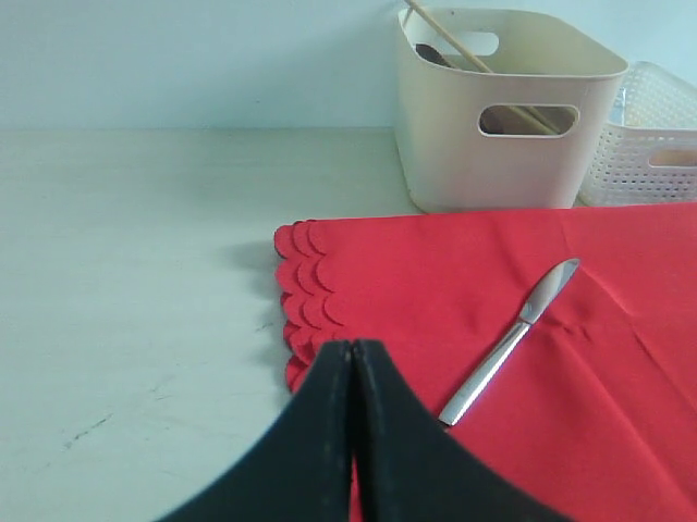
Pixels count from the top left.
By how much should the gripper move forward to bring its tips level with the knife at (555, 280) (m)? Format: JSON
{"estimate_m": 0.278}
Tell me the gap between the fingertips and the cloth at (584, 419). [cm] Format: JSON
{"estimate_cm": 25.4}
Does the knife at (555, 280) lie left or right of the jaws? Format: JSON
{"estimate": "right"}
